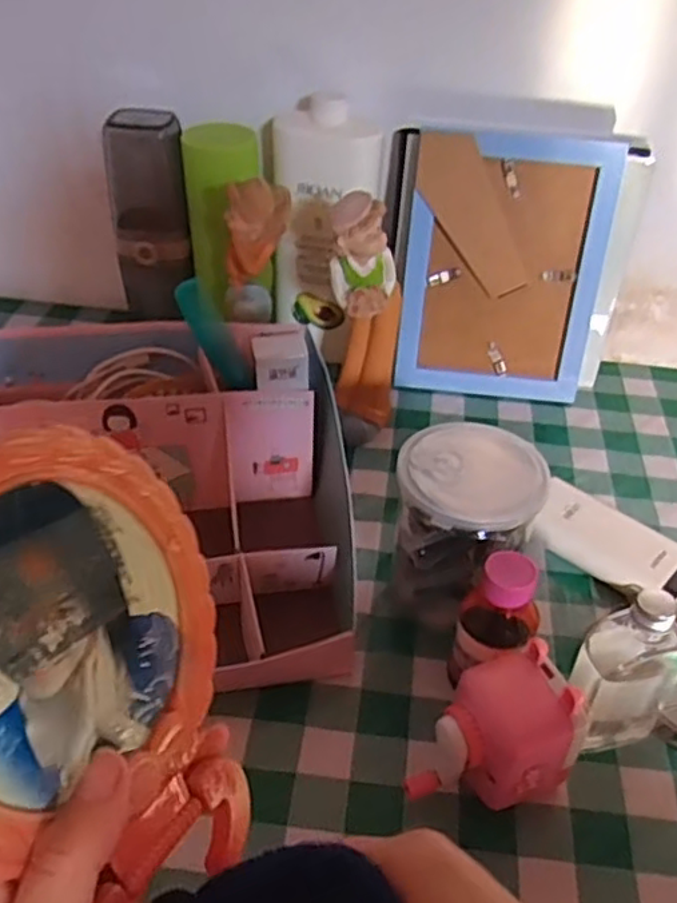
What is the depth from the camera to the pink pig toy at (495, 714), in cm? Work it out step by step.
Edges: (544, 641), (409, 798)
Real size across the line of sight ≈ 11.0 cm
Size in the image = √((544 - 409)² + (798 - 641)²) = 207 px
Focal length ≈ 770 px
Distance from the camera = focal length × real size / size in the image = 770 × 11.0 / 207 = 40.9 cm
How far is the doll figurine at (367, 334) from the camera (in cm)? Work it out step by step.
Edges: (356, 190), (366, 442)
Real size across the line of sight ≈ 19.5 cm
Size in the image = √((366 - 356)² + (442 - 190)²) = 252 px
Distance from the camera = focal length × real size / size in the image = 770 × 19.5 / 252 = 59.6 cm
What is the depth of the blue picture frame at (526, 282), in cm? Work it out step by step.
Edges: (510, 131), (510, 399)
Real size across the line of sight ≈ 23.0 cm
Size in the image = 399 - 131 = 268 px
Distance from the camera = focal length × real size / size in the image = 770 × 23.0 / 268 = 66.1 cm
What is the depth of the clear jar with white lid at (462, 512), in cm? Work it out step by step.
Edges: (442, 423), (443, 629)
Real size across the line of sight ≈ 13.0 cm
Size in the image = √((443 - 442)² + (629 - 423)²) = 206 px
Distance from the camera = focal length × real size / size in the image = 770 × 13.0 / 206 = 48.6 cm
